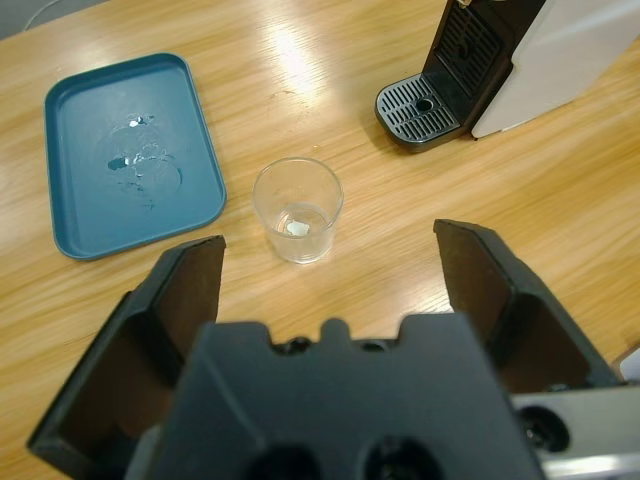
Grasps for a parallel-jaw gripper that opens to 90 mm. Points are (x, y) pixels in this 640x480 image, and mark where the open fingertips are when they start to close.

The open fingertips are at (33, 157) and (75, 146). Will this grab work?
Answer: Yes

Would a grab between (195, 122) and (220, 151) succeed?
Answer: No

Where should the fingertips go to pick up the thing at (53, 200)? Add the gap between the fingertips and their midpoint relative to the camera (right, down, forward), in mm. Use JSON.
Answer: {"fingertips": [[43, 174], [68, 166]], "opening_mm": 27, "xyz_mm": [-294, -96, 316]}

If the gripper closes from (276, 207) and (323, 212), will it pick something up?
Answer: No

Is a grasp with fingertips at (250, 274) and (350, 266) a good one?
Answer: No

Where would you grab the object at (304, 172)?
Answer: [[247, 208], [349, 201]]

